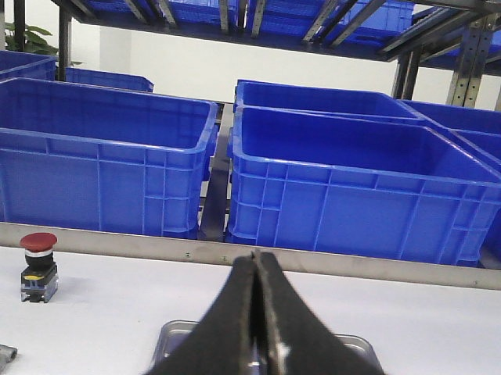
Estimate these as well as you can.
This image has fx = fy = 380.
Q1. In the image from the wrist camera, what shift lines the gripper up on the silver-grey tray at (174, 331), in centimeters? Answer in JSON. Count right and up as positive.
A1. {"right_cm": -8.7, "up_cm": -24.1}

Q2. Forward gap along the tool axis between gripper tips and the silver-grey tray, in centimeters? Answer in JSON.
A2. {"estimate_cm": 24.7}

